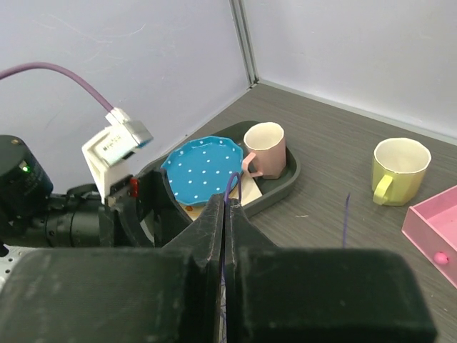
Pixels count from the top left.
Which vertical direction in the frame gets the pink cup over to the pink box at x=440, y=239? down
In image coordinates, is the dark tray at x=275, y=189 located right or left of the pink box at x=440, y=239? left
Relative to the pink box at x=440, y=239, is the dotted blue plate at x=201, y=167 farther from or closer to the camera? farther
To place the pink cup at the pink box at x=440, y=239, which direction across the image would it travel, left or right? right
